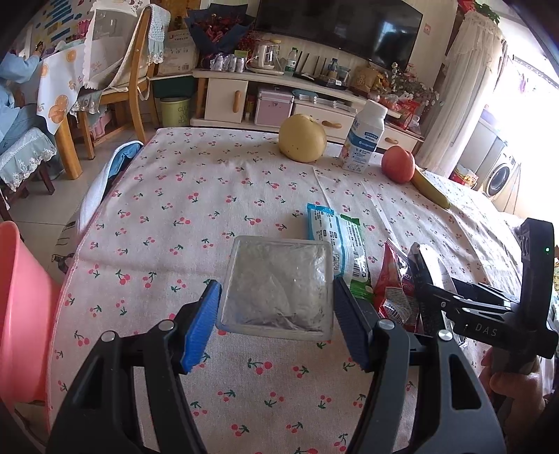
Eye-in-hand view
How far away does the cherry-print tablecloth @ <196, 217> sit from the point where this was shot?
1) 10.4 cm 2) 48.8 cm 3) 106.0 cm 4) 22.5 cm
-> 4
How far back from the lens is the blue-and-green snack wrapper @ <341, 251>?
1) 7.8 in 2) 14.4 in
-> 1
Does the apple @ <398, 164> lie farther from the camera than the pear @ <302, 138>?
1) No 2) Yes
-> 2
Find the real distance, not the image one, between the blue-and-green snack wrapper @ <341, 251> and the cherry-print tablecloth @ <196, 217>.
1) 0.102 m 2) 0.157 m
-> 2
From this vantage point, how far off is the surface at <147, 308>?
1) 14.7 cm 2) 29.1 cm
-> 1
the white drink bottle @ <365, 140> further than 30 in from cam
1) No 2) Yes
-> 1
